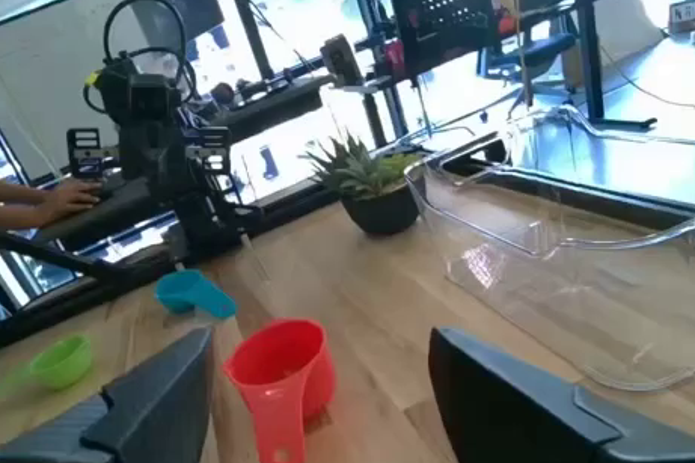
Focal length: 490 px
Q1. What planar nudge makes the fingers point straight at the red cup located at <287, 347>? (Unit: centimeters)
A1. left: 0.6 centimetres, down: 14.7 centimetres

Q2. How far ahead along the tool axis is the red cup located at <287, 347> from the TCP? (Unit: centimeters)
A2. 25.2 centimetres

